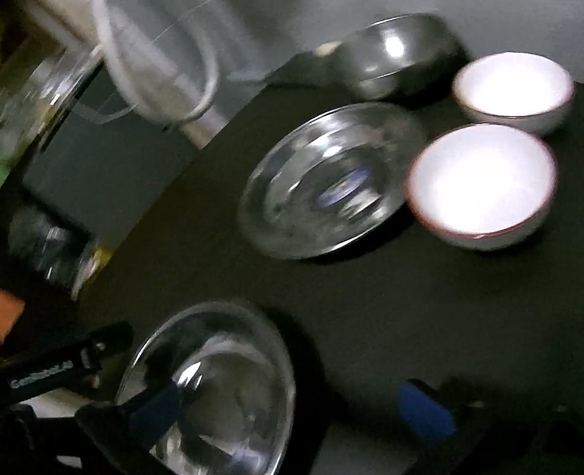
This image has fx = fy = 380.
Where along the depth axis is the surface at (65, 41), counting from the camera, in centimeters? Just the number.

135.4

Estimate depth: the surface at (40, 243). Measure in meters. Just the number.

1.423

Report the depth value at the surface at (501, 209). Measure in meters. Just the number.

0.185

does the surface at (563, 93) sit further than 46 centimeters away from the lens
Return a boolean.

False

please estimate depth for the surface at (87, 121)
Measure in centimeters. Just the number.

92.6

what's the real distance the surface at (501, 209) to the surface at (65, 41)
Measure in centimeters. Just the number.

184.7

